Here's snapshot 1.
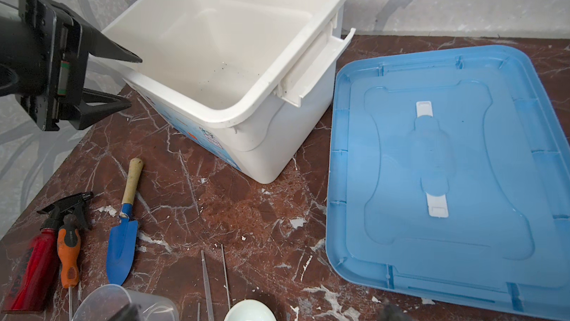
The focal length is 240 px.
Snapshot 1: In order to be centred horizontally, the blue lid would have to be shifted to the left.
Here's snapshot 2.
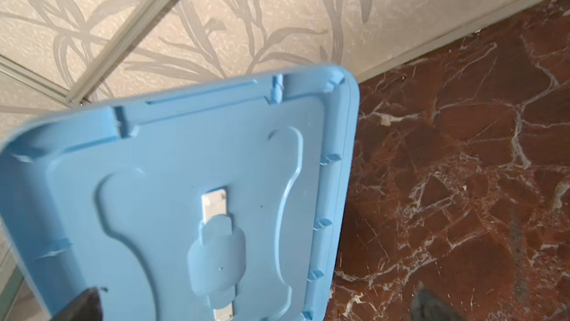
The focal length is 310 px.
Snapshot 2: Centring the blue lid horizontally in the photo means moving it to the right.
